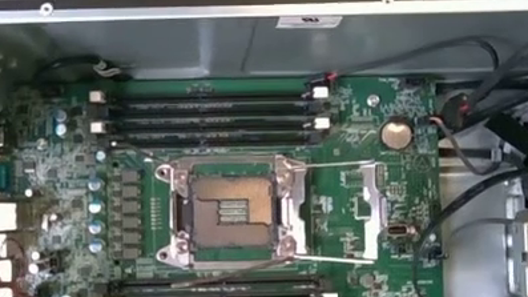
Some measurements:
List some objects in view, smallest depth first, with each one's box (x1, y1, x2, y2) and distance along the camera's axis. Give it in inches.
1. black cable: [342, 36, 500, 75]; 10.3 in
2. black RAM slot: [110, 274, 322, 293]; 13.9 in
3. black RAM slot: [112, 132, 323, 149]; 14.1 in
4. black RAM slot: [109, 93, 313, 109]; 14.1 in
5. black RAM slot: [110, 117, 310, 136]; 14.1 in

